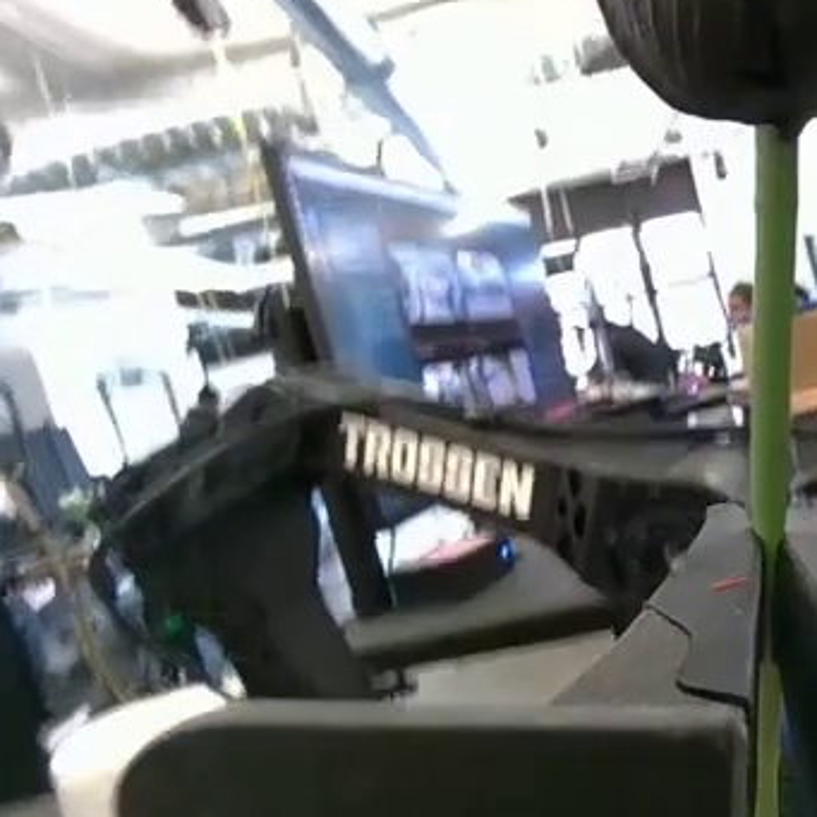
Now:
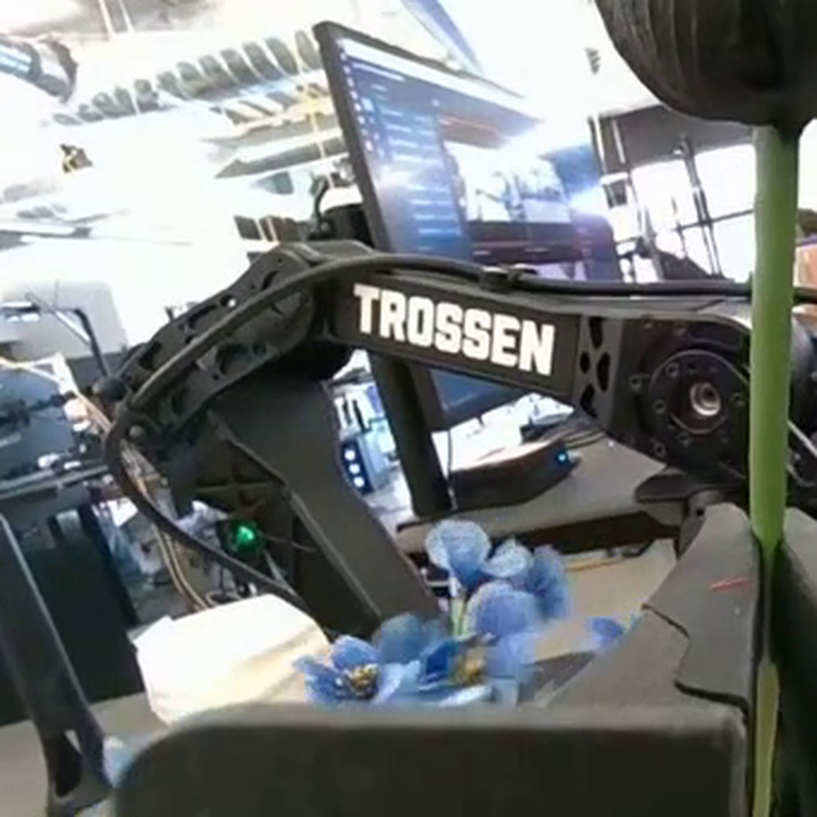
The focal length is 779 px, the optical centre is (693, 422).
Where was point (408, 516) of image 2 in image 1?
[348, 613]
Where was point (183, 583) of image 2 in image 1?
[103, 673]
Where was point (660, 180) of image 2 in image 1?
[607, 247]
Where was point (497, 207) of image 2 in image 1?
[439, 305]
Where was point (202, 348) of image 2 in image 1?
moved
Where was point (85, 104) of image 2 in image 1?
[18, 176]
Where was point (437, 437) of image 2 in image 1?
[380, 540]
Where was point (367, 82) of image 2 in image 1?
[312, 198]
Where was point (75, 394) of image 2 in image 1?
out of view
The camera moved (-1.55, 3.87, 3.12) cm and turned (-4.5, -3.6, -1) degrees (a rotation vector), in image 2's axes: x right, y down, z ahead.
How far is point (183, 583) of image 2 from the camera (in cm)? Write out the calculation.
Match in image 1: (103, 673)
Lens distortion: too large to triangulate
Depth by eye ~ 358.6 cm
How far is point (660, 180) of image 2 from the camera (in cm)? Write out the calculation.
Match in image 1: (607, 247)
Lens distortion: small
Corrected for the turn = (607, 247) rotated by (4.5, 3.6, 1) degrees = (659, 181)
Shift in x = 659 - 660 = -1 px, too small to triangulate
Depth by eye ~ 443.9 cm
